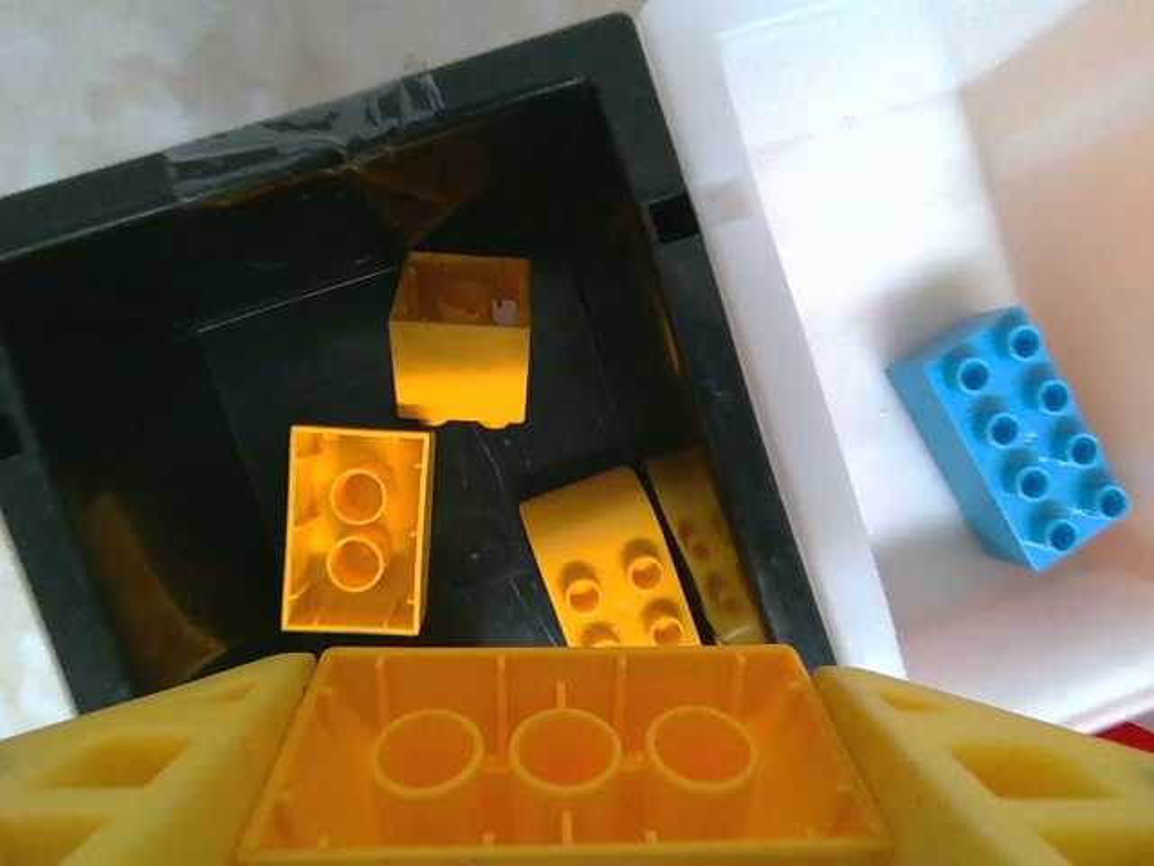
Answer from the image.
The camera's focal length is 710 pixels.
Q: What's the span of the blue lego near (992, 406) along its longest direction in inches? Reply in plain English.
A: around 2.6in
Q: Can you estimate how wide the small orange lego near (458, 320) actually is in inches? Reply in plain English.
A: About 1.3in, judging by the image.
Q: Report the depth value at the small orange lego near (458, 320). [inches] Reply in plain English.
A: I'd say 6.6in.
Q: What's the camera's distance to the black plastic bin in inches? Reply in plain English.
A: Its depth is about 5.9in.
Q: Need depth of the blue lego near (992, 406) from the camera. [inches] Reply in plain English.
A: 7.2in.
